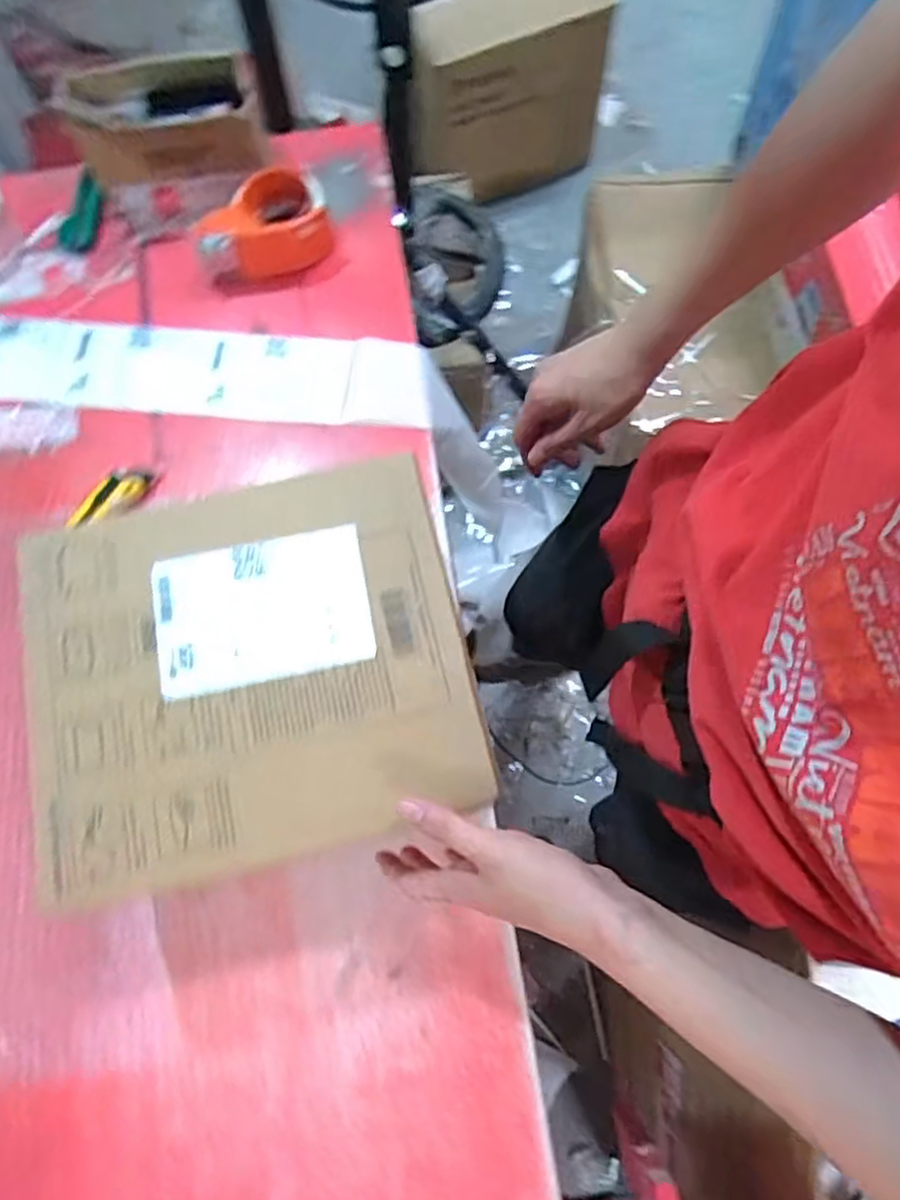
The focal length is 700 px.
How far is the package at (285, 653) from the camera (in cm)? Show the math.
Endpoints: (28, 733), (464, 638)
Actual span ~ 31.1 cm
Apparent span = sqrt((464 - 28)**2 + (733 - 638)**2) = 446 px
Distance from the camera = focal length * actual span / apparent span = 700 * 31.1 / 446 = 48.8 cm
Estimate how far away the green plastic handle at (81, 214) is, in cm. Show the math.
Endpoints: (95, 176), (64, 251)
Actual span ~ 9.1 cm
Apparent span = sqrt((95 - 64)**2 + (251 - 176)**2) = 81 px
Distance from the camera = focal length * actual span / apparent span = 700 * 9.1 / 81 = 78.6 cm
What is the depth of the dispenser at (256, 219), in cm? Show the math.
Endpoints: (193, 228), (333, 228)
Actual span ~ 15.3 cm
Apparent span = 333 - 193 = 140 px
Distance from the camera = focal length * actual span / apparent span = 700 * 15.3 / 140 = 76.5 cm
